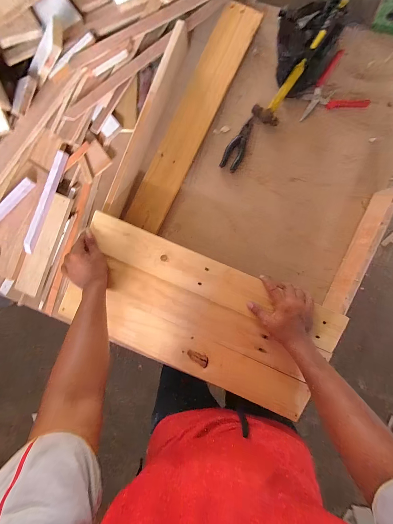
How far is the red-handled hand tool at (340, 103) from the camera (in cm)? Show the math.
Edge pixels: (299, 119), (369, 104)
Actual span across the line of sight ≈ 18.5 cm
Apparent span = √((369 - 299)² + (119 - 104)²) = 72 px
Focal length ≈ 230 px
Distance = focal length · actual span / apparent span = 230 · 18.5 / 72 = 59.1 cm
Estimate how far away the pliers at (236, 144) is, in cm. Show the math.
Edge pixels: (254, 116), (230, 170)
Actual span across the line of sight ≈ 16.0 cm
Apparent span = √((254 - 230)² + (170 - 116)²) = 59 px
Distance = focal length · actual span / apparent span = 230 · 16.0 / 59 = 62.4 cm
